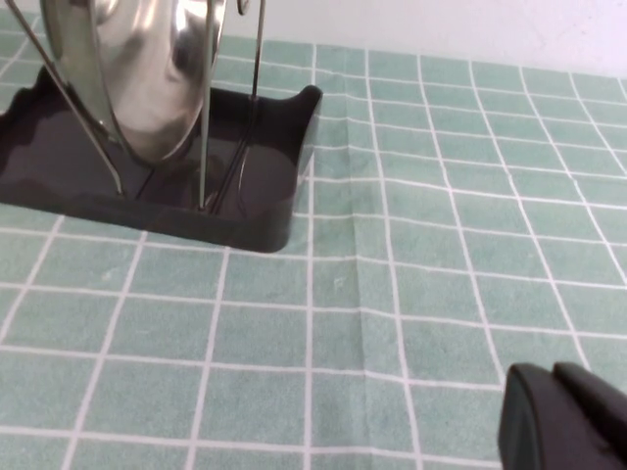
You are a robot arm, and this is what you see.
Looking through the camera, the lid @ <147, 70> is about 303mm away.
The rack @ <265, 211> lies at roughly 319mm from the camera.
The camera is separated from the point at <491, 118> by 480mm.
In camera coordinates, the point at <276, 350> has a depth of 286mm.
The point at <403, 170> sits 411mm from the camera.
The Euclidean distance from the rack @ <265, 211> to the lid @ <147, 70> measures 93mm.
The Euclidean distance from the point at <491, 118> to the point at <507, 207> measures 116mm.
